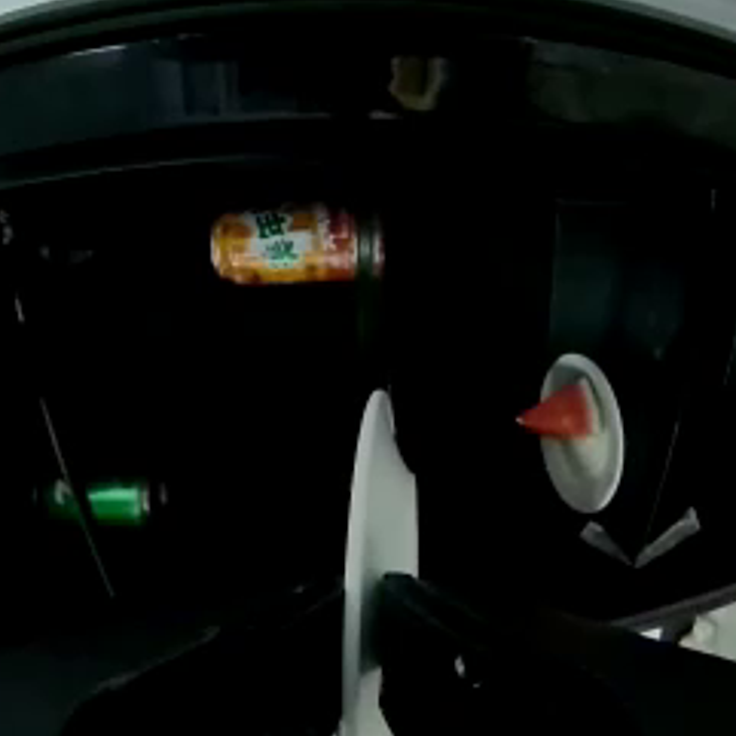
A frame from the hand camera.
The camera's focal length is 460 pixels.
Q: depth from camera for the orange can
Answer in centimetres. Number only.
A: 32.2
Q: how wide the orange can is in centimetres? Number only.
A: 5.5
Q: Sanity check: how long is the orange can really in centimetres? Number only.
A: 12.2
